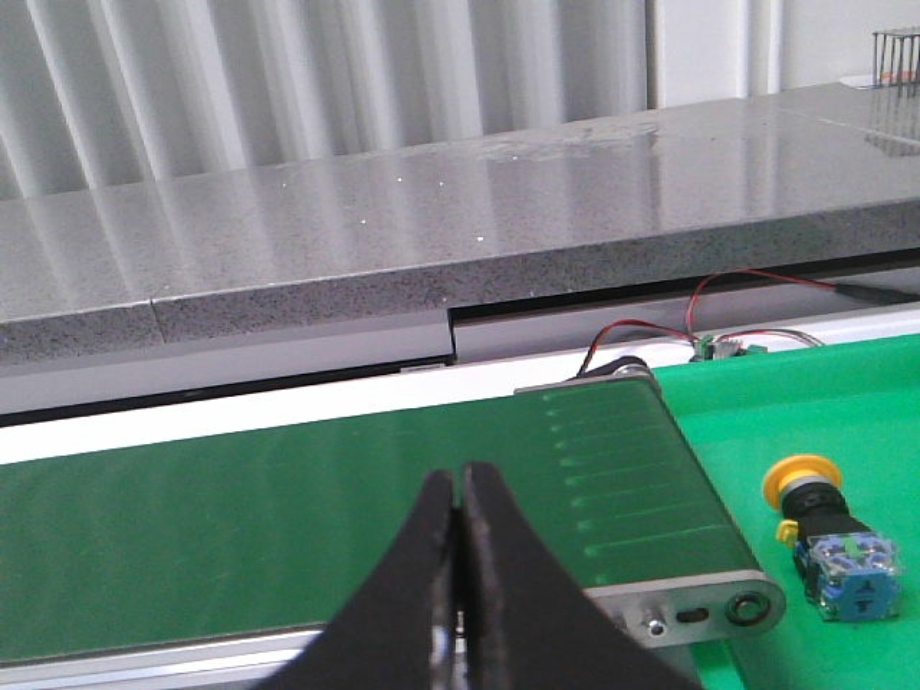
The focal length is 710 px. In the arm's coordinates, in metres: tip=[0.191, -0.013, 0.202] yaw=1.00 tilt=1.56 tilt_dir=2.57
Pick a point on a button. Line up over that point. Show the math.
Button: at (833, 529)
Going straight down, the gripper lands: below the picture
Gap right in the picture ~ 0.144 m
Gap up in the picture ~ 0.175 m
Picture right, in the arm's axes = (cos(yaw), sin(yaw)) = (cos(1.00), sin(1.00)) = (0.540, 0.841)
Picture up, in the arm's axes = (-sin(yaw), cos(yaw)) = (-0.841, 0.540)
Move = gap right * picture right + gap up * picture up = 0.144 * (0.540, 0.841) + 0.175 * (-0.841, 0.540) = (-0.069, 0.216) m
Target = tip + move = (0.191, -0.013) + (-0.069, 0.216) = (0.122, 0.203) m
Distance to move = sqrt((-0.069)**2 + 0.216**2) = 0.227 m
Lined up already (within 0.02 m)? 0.227 >= 0.02, so no
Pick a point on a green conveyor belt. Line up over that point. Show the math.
Green conveyor belt: at (288, 518)
Going straight down, the gripper lands: below the picture
Gap right in the picture ~ -0.100 m
Gap up in the picture ~ 0.174 m
Picture right, in the arm's axes = (cos(yaw), sin(yaw)) = (cos(1.00), sin(1.00)) = (0.540, 0.841)
Picture up, in the arm's axes = (-sin(yaw), cos(yaw)) = (-0.841, 0.540)
Move = gap right * picture right + gap up * picture up = -0.100 * (0.540, 0.841) + 0.174 * (-0.841, 0.540) = (-0.200, 0.010) m
Target = tip + move = (0.191, -0.013) + (-0.200, 0.010) = (-0.009, -0.003) m
Distance to move = sqrt((-0.200)**2 + 0.010**2) = 0.200 m
Lined up already (within 0.02 m)? 0.200 >= 0.02, so no
